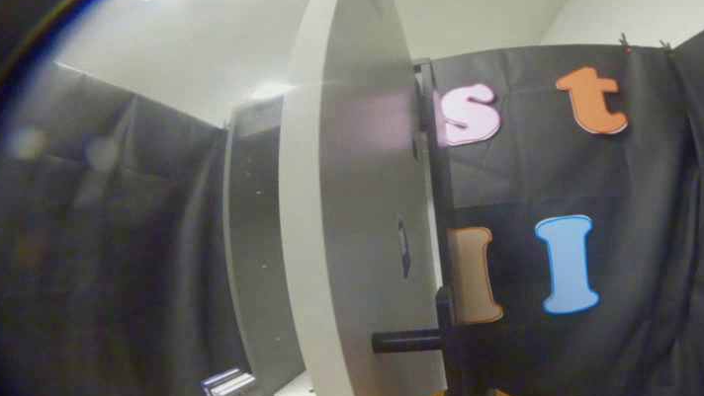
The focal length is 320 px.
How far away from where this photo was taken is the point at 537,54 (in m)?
0.74

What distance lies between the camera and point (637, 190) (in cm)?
56.4

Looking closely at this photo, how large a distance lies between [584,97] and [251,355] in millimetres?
995

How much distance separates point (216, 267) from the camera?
1078 mm

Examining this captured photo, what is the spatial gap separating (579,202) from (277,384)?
2.709 ft

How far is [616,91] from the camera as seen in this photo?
603 mm

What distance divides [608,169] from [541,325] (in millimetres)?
512

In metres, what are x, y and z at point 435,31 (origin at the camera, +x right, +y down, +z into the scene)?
(0.378, -1.209, 1.726)

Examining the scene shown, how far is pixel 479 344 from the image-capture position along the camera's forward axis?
751 millimetres

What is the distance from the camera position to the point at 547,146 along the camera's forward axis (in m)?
0.70

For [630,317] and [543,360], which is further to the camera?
[543,360]

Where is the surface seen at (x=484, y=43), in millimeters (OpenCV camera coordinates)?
(658, -1101, 1632)

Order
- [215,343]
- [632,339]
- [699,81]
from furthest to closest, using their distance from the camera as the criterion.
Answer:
[215,343] > [632,339] > [699,81]

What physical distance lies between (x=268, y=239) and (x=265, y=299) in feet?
0.43

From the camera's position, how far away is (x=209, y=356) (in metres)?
0.89

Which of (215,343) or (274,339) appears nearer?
(274,339)

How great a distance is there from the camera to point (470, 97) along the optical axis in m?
0.81
